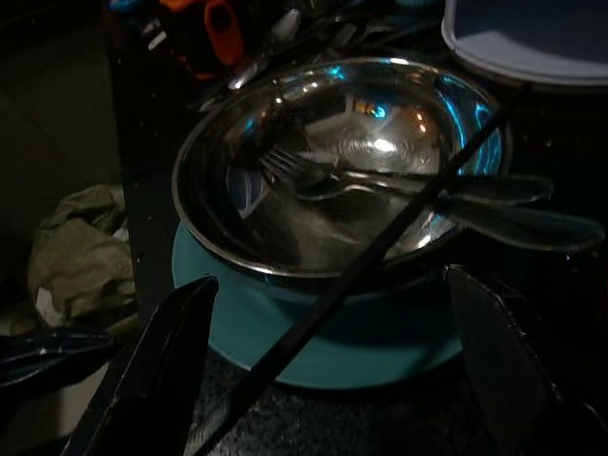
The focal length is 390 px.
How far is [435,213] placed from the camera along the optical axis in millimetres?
167

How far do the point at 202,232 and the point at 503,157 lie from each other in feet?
0.45

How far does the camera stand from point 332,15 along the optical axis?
0.47 meters

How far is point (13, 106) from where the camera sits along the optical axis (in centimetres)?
83.2

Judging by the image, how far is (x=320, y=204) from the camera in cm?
22.3

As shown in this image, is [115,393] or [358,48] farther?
[358,48]

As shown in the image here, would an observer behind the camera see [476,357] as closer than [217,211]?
Yes

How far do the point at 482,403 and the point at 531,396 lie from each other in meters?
0.02

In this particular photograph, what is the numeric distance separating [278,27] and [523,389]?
1.549ft

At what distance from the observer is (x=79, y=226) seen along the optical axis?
0.84m

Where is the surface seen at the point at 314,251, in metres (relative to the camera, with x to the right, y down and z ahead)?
(0.005, 0.012, 0.207)

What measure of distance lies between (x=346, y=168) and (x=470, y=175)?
7.7 cm

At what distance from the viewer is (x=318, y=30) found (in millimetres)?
450

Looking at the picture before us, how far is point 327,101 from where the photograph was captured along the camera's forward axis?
0.24 meters

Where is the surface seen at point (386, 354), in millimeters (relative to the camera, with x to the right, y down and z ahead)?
(38, 58, 181)

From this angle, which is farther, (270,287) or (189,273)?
(189,273)

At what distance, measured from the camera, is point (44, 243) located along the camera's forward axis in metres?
0.85

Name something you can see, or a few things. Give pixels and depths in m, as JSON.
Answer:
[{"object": "fork", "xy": [312, 174], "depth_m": 0.229}, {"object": "spoon", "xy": [496, 224], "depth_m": 0.145}, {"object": "black chopstick", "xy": [380, 243], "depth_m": 0.140}]
